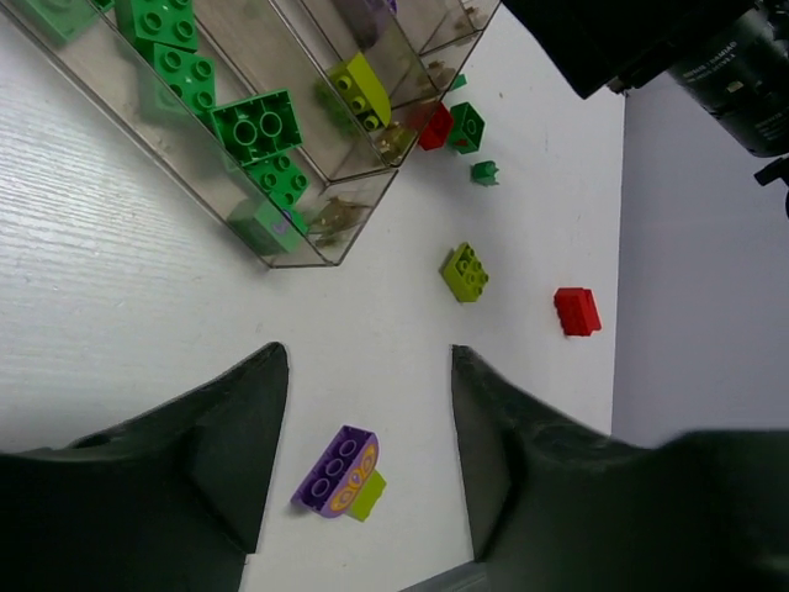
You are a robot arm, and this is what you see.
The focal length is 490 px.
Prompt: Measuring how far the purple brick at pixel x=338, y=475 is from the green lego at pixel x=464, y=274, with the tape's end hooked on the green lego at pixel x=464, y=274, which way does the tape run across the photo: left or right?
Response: Left

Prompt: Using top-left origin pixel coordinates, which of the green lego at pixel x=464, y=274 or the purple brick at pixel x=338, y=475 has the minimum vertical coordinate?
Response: The green lego

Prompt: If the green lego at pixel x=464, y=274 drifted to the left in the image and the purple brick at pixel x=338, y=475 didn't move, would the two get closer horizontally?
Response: Yes

